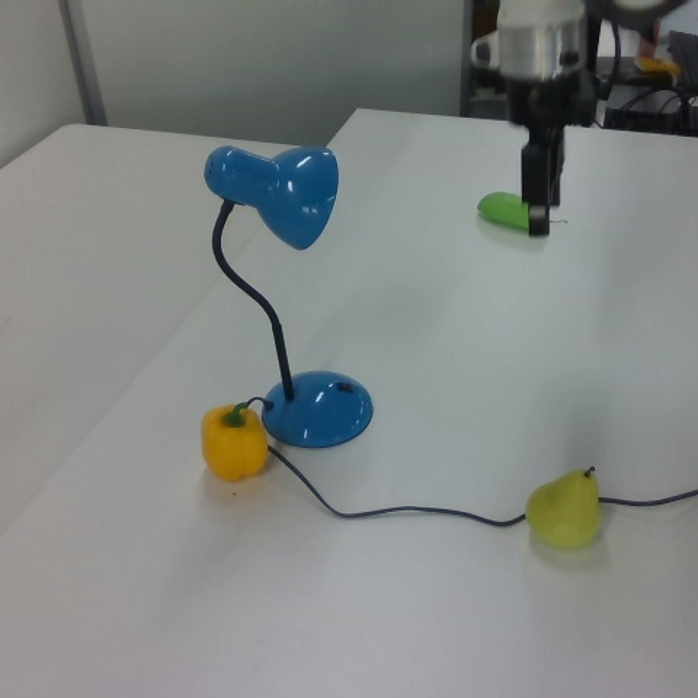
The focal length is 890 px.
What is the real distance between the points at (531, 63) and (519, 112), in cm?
5.5
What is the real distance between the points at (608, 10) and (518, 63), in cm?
12.7
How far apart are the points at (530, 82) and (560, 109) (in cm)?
4.6
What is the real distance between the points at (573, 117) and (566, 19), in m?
0.099
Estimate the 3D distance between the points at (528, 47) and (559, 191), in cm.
20.0
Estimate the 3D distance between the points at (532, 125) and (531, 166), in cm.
4.6
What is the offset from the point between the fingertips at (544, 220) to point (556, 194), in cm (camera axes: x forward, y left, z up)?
2.6, -1.9, 3.4
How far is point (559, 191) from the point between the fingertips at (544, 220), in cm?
4.9
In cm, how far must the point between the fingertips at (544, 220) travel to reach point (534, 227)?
5.7
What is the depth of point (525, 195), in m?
0.914
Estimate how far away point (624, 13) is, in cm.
76.6
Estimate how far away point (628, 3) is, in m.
0.755
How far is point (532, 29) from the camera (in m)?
0.860
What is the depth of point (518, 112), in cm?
91.7
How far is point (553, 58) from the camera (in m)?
0.871
